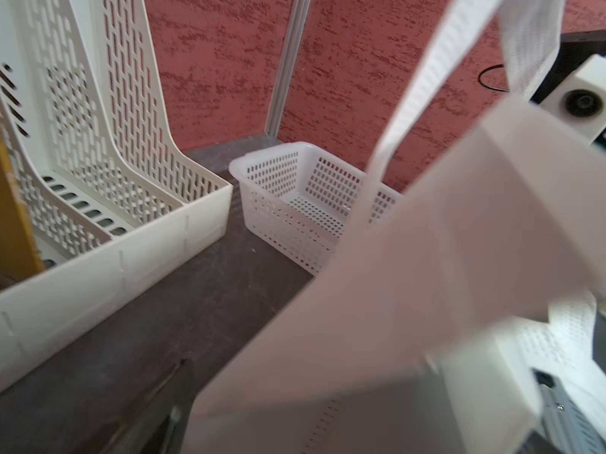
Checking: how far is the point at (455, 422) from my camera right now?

86 millimetres

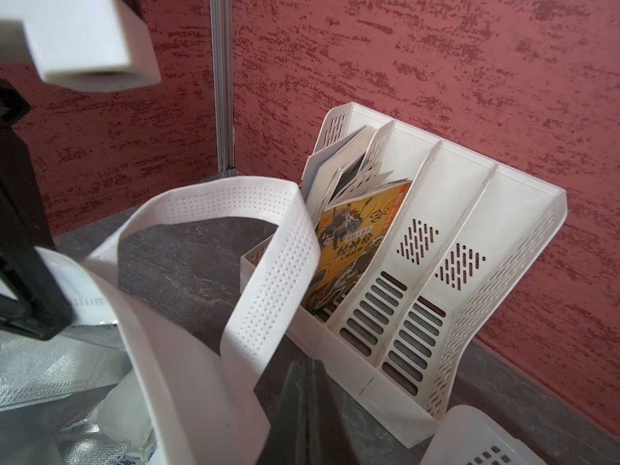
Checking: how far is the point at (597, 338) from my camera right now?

395 millimetres

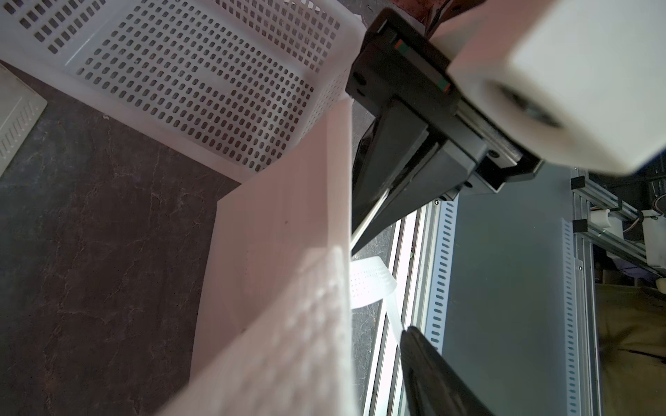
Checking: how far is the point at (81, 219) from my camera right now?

261 millimetres

